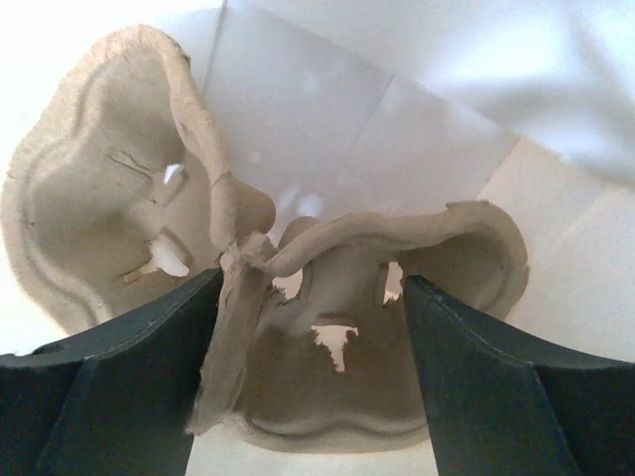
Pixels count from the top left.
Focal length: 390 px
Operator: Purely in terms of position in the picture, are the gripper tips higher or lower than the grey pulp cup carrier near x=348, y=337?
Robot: higher
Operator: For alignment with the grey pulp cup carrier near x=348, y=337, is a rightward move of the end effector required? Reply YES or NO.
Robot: YES
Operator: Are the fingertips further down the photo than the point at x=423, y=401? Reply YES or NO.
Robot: NO
